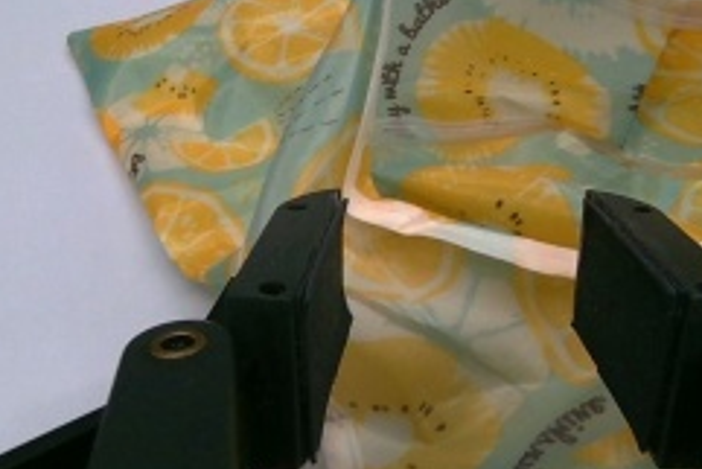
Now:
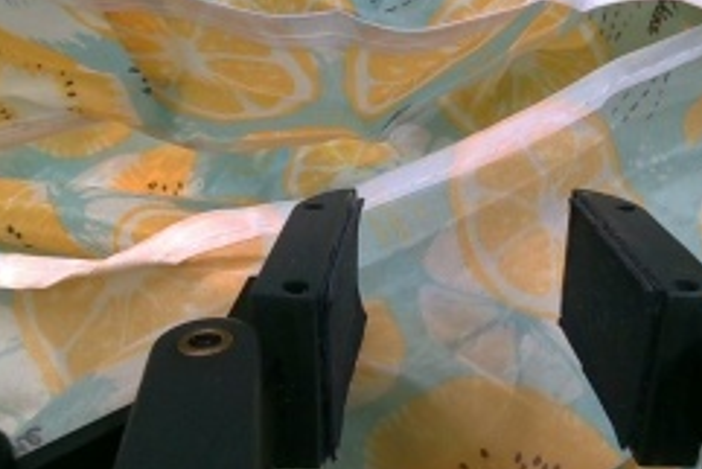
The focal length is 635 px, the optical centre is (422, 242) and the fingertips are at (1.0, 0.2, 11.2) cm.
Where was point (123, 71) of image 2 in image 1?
[627, 86]
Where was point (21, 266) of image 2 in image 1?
[536, 250]
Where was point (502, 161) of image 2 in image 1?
out of view
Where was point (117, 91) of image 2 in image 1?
[600, 104]
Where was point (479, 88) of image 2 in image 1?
out of view
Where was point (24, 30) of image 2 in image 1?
[563, 40]
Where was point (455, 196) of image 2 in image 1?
out of view
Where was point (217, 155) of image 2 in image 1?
[644, 178]
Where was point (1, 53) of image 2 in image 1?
[507, 59]
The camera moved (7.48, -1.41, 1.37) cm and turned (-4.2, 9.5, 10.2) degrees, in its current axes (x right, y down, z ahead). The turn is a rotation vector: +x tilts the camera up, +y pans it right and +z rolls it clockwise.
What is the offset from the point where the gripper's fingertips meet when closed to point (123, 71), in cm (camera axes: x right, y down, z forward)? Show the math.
In image 1: (627, 86)
Lens distortion: small
With the camera's turn undone = (627, 86) rotated by (4.2, -9.5, -10.2) degrees = (485, 18)
Parallax in x = 485 − 123 = 362 px
Pixels from centre = 485 − 422 = 63 px
Depth = (focal length × move right − pixels from centre × move ahead) ÷ parallax = (635 × 7.48 − 63 × 1.37) ÷ 362 = (4749.8 − 86.31) ÷ 362 = 4663.49 ÷ 362 = 12.9 cm
Right of the camera = (x − centre x) × depth ÷ focal length = (123 − 422) × 12.9 ÷ 635 = -6.1 cm
Down from the camera = (y − centre y) × depth ÷ focal length = (71 − 242) × 12.9 ÷ 635 = -3.5 cm
Offset = (right, down, depth) − fingertips = (-6.1, -3.5, 12.9) − (1.0, 0.2, 11.2) = (-7.1, -3.7, 1.7) cm
Would closing now pinch that exact spot? no
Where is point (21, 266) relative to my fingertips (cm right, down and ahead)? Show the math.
In image 1: (536, 250)
Lens distortion: small
With the camera's turn undone = (536, 250) rotated by (4.2, -9.5, -10.2) degrees = (426, 193)
Parallax in x = 426 − 21 = 405 px
Pixels from centre = 426 − 422 = 4 px
Depth = (focal length × move right − pixels from centre × move ahead) ÷ parallax = (635 × 7.48 − 4 × 1.37) ÷ 405 = (4749.8 − 5.48) ÷ 405 = 4744.32 ÷ 405 = 11.7 cm
Right of the camera = (x − centre x) × depth ÷ focal length = (21 − 422) × 11.7 ÷ 635 = -7.4 cm
Down from the camera = (y − centre y) × depth ÷ focal length = (266 − 242) × 11.7 ÷ 635 = 0.4 cm
Offset = (right, down, depth) − fingertips = (-7.4, 0.4, 11.7) − (1.0, 0.2, 11.2) = (-8.4, 0.2, 0.5) cm
Would closing now pinch that exact spot? no
